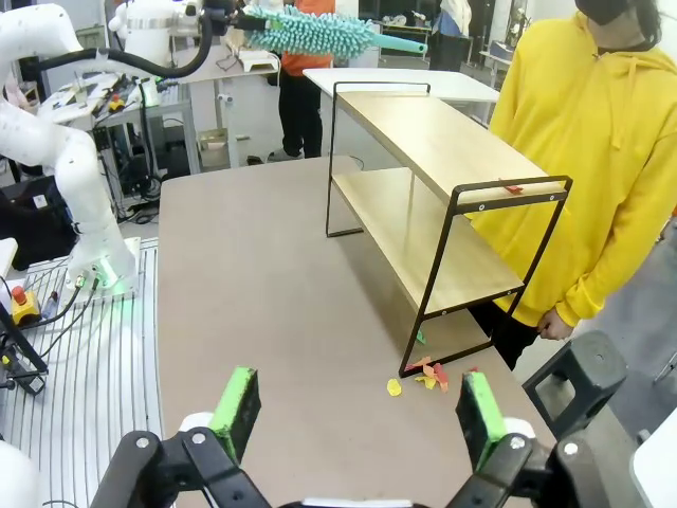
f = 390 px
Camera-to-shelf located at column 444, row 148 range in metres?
0.444 m
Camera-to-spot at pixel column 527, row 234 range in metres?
0.584 m
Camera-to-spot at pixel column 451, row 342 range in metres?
0.625 m
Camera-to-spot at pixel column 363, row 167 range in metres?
1.139 m
